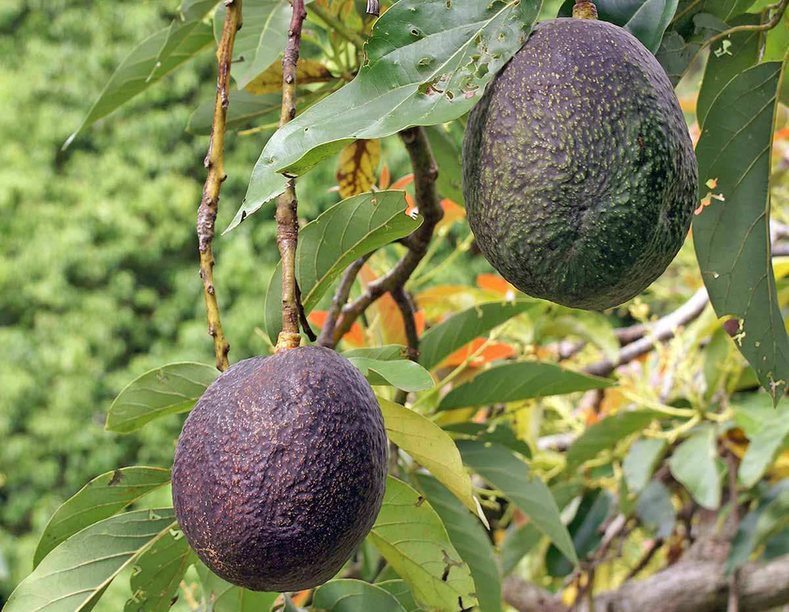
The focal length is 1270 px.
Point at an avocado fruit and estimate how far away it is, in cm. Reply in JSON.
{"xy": [579, 167], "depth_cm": 44.7}
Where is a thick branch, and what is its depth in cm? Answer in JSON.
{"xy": [414, 239], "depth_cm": 60.9}
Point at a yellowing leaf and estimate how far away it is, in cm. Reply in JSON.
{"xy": [276, 76], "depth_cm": 64.5}
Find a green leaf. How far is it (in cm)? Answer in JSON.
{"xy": [520, 385], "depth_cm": 67.5}
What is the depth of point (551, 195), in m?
0.449
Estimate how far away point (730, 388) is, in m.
0.847
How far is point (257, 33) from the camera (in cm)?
58.8
